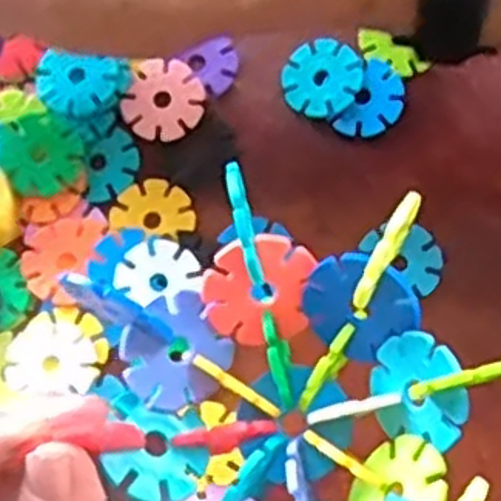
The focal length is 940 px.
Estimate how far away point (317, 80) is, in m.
0.361
